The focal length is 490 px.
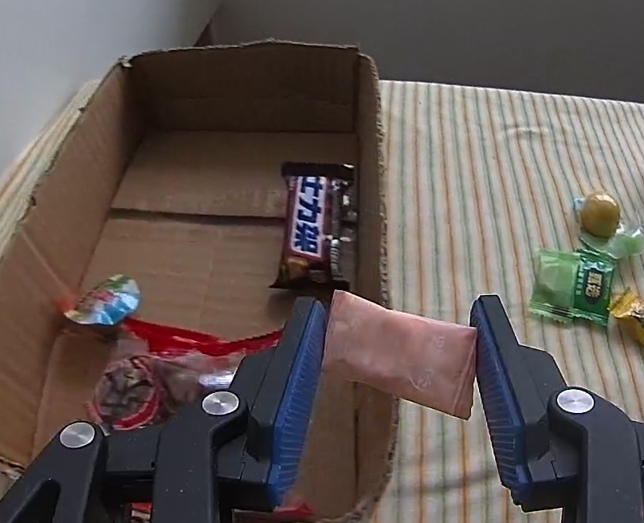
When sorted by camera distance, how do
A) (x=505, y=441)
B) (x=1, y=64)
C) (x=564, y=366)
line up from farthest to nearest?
(x=1, y=64) > (x=564, y=366) > (x=505, y=441)

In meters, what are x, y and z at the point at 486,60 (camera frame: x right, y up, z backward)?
(0.277, 0.341, -0.753)

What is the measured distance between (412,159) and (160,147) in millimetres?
169

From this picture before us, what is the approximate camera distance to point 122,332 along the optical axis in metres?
0.221

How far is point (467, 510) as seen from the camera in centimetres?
18.3

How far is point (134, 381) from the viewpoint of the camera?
0.184 metres

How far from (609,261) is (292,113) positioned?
220mm

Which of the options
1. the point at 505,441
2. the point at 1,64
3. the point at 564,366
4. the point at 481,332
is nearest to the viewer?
the point at 505,441

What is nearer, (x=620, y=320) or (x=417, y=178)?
(x=620, y=320)

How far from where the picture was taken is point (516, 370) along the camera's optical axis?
0.087 m

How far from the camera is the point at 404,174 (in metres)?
0.300

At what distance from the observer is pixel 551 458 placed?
0.231ft

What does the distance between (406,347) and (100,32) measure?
0.433 metres

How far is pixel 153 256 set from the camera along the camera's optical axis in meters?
0.264

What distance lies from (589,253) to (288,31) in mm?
658

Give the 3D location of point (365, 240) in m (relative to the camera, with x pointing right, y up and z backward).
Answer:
(0.020, 0.010, -0.228)

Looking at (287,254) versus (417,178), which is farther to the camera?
(417,178)

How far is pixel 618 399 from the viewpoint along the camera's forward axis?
0.204 meters

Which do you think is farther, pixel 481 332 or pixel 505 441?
pixel 481 332

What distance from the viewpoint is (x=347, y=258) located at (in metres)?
0.244

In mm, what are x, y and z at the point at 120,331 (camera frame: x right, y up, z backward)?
(-97, -36, -222)

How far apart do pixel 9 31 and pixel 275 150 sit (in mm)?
219

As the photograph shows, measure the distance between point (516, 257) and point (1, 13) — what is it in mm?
375
